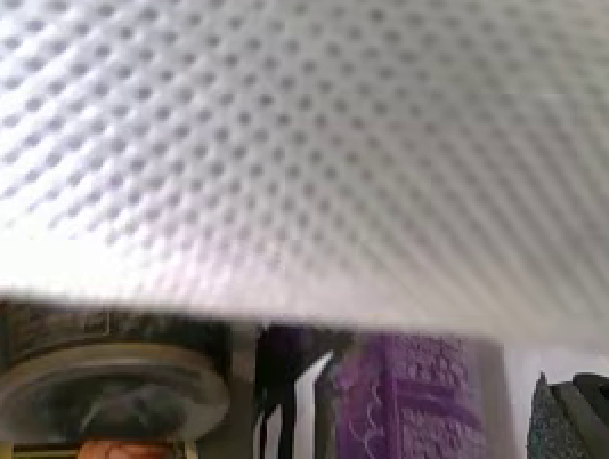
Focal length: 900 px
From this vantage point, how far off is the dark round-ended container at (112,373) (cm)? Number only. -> 20.0
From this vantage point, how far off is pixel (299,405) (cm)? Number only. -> 19.7
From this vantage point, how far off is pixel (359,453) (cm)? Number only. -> 18.6
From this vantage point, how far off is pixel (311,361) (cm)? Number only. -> 20.2
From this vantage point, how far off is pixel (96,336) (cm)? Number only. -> 20.3
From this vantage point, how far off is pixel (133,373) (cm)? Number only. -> 20.0
